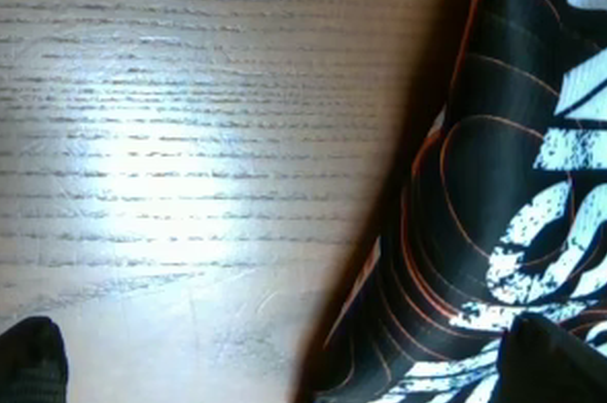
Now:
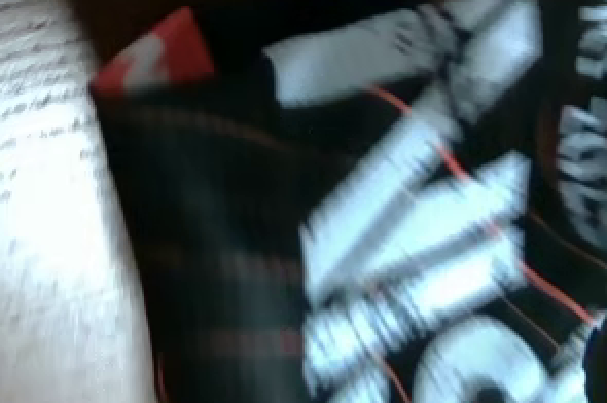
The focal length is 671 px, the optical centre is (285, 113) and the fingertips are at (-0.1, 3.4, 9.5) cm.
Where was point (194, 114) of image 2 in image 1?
out of view
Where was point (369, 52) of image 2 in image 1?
out of view
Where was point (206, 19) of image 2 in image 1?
out of view
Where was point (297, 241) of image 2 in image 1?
[561, 81]
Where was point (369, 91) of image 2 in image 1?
out of view
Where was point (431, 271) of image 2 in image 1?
[606, 136]
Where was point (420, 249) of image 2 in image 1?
[606, 119]
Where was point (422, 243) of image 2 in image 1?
out of view
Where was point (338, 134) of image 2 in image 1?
[590, 30]
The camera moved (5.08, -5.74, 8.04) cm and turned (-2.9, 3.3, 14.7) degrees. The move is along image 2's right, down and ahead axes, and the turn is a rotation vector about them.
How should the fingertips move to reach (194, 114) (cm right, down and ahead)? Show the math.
In image 1: out of view, so can't triangulate
Depth by eye ≈ 9.1 cm
Right of the camera = (x − centre x) × depth ÷ focal length = (194 − 285) × 9.1 ÷ 671 = -1.2 cm
Down from the camera = (y − centre y) × depth ÷ focal length = (114 − 113) × 9.1 ÷ 671 = 0.0 cm
From the fingertips = (right, down, depth) − fingertips = (-1.2, 0.0, 9.1) − (-0.1, 3.4, 9.5) = (-1.1, -3.4, -0.4) cm
Between the fingers? no
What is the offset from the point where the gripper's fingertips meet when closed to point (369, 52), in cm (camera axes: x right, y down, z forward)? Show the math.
In image 1: out of view, so can't triangulate
Depth by eye ≈ 10.6 cm
Right of the camera = (x − centre x) × depth ÷ focal length = (369 − 285) × 10.6 ÷ 671 = 1.3 cm
Down from the camera = (y − centre y) × depth ÷ focal length = (52 − 113) × 10.6 ÷ 671 = -1.0 cm
From the fingertips = (right, down, depth) − fingertips = (1.3, -1.0, 10.6) − (-0.1, 3.4, 9.5) = (1.4, -4.4, 1.1) cm
Between the fingers? no
